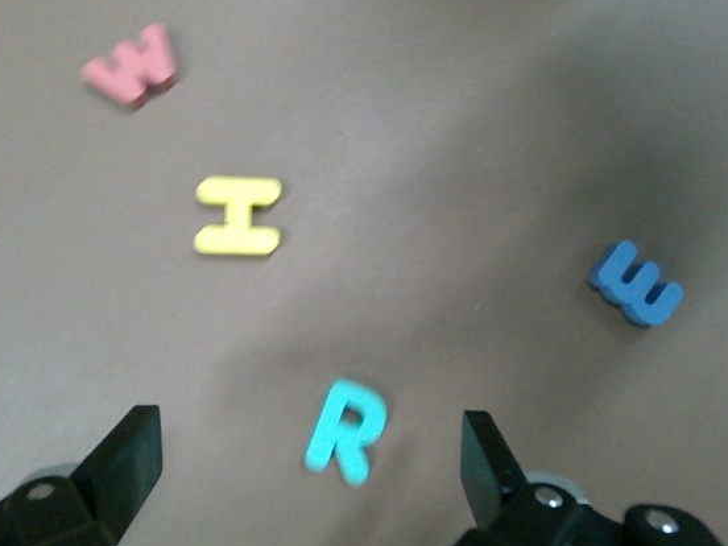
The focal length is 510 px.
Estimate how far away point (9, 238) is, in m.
0.201
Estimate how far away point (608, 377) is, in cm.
22.2
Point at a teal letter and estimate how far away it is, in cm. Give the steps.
Position in the image: (347, 429)
Edge pixels: (337, 460), (364, 386)
Apparent size = √((364 − 337)² + (460 − 386)²) = 79 px
Actual size ≈ 3.0 cm
Depth = focal length × actual size / apparent size = 510 × 3.0 / 79 = 19.4 cm
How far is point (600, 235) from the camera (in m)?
0.232
